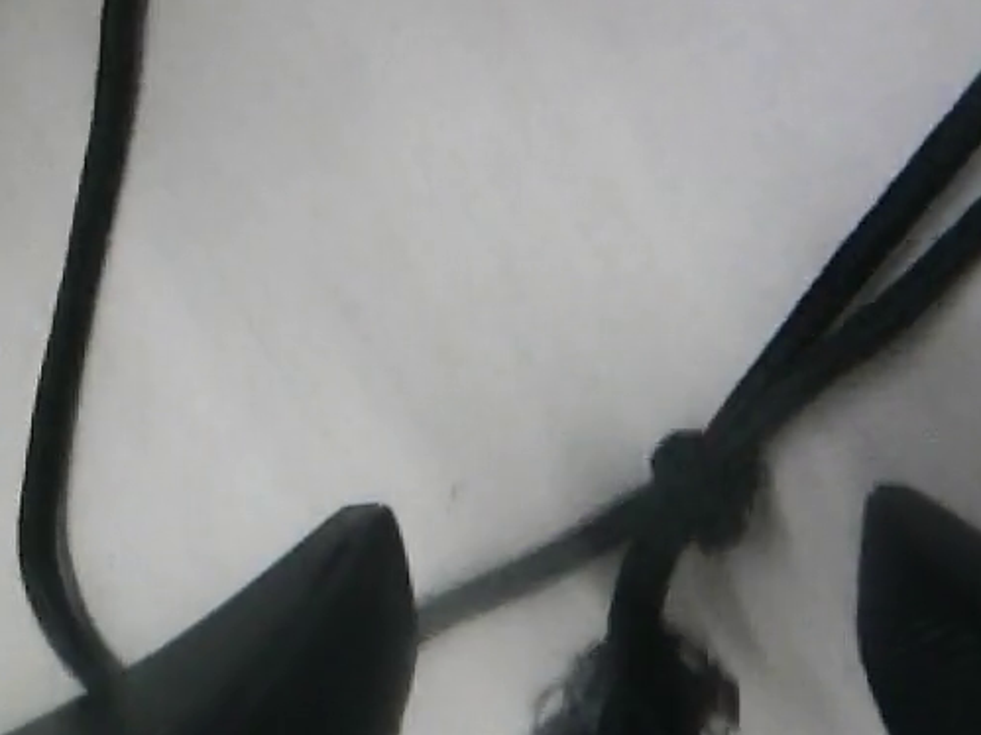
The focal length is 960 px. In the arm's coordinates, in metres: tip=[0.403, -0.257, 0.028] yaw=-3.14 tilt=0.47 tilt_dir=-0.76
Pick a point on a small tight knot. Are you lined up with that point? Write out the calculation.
Small tight knot: at (687, 482)
Spot straight below the gripper: (725, 530)
Error right in the image: about -0.006 m
Error up in the image: about 0.009 m
Image right, in the arm's axes = (cos(yaw), sin(yaw)) = (cos(-3.14), sin(-3.14)) = (-1.000, -0.002)
Image up, in the arm's axes = (-sin(yaw), cos(yaw)) = (0.002, -1.000)
Move = error right * image right + error up * image up = -0.006 * (-1.000, -0.002) + 0.009 * (0.002, -1.000) = (0.006, -0.009) m
Goal = tip + move = (0.403, -0.257) + (0.006, -0.009) = (0.409, -0.266) m
Distance to move = sqrt(0.006^2 + (-0.009)^2) = 0.011 m
Lined up (within 0.02 m)? 0.011 < 0.02, so yes
